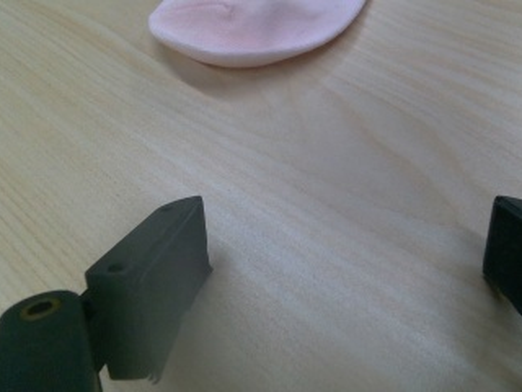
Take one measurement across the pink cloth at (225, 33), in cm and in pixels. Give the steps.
Actual span ≈ 7.8 cm
Opposite edges: (152, 33), (338, 33)
Span in pixels = 338 − 152 = 186 px
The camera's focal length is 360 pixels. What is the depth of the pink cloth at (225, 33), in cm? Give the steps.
Depth = focal length × actual span / span in pixels = 360 × 7.8 / 186 = 15.1 cm
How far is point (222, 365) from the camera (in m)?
0.090
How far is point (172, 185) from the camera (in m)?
0.116
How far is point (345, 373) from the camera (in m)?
0.088
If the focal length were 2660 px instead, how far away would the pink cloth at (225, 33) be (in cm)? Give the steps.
Depth = focal length × actual span / span in pixels = 2660 × 7.8 / 186 = 111.5 cm
